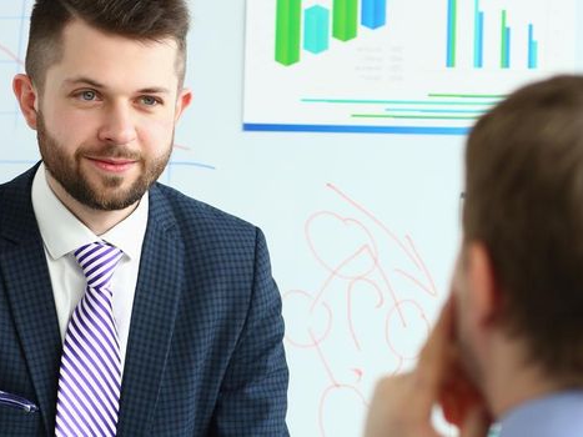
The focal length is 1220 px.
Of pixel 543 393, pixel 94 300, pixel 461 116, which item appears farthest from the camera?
pixel 461 116

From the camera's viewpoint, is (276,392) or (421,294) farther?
(421,294)

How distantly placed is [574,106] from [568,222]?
9 cm

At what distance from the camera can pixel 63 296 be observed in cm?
181

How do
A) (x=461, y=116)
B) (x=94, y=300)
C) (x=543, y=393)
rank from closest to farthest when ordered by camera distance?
(x=543, y=393)
(x=94, y=300)
(x=461, y=116)

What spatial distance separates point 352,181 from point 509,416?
1666 mm

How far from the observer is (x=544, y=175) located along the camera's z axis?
833 millimetres

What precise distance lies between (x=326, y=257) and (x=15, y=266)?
2.71ft

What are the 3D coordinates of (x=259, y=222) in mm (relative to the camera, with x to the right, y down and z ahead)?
(-65, 9, 2483)

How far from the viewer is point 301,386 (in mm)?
2500

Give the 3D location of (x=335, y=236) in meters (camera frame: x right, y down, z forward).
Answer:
(0.09, 0.04, 2.48)

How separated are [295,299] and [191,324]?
2.24 feet

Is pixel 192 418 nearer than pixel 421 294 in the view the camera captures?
Yes

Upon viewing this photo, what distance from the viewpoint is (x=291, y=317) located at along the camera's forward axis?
8.19 ft

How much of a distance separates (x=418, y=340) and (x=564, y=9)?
2.46ft

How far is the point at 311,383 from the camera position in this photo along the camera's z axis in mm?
2500

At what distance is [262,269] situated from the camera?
192 centimetres

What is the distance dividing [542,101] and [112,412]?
1059 millimetres

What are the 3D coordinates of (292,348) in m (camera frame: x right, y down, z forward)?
(0.00, 0.27, 2.49)

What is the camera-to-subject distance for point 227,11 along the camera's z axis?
248 centimetres

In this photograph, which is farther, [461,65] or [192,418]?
[461,65]

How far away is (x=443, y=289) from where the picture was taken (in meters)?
2.52

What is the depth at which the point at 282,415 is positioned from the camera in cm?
189
